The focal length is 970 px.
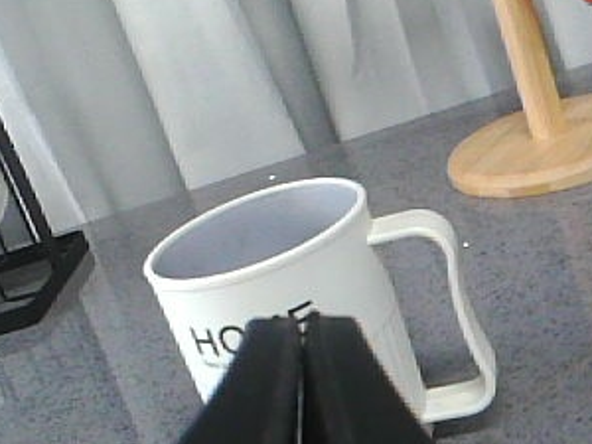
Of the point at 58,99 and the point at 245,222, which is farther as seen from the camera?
the point at 58,99

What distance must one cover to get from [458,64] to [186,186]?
244mm

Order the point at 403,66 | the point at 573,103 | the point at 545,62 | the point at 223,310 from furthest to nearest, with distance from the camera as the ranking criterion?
the point at 403,66
the point at 573,103
the point at 545,62
the point at 223,310

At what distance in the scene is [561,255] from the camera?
1.517 ft

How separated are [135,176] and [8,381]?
0.29 m

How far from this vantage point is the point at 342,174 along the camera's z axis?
2.265 ft

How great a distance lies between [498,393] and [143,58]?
47.7cm

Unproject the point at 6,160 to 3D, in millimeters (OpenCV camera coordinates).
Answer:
(-200, -43, 674)

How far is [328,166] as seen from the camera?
0.72 meters

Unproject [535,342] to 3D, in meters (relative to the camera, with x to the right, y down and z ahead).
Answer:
(0.098, 0.049, 0.401)

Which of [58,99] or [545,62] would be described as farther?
[58,99]

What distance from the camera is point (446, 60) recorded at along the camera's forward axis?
756 millimetres

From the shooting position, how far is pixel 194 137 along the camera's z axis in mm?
790

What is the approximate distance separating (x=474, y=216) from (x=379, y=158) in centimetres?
16.3

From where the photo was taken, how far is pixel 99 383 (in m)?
0.51

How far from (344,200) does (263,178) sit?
402mm

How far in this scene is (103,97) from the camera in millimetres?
799

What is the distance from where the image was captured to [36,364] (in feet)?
1.84

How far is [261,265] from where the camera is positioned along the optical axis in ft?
1.00

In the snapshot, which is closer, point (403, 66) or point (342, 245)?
point (342, 245)

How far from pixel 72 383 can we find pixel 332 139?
353mm

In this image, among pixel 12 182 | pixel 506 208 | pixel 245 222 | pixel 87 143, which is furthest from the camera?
pixel 87 143

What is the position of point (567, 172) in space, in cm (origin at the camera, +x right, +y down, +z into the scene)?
(14.8, -2.7, 53.1)
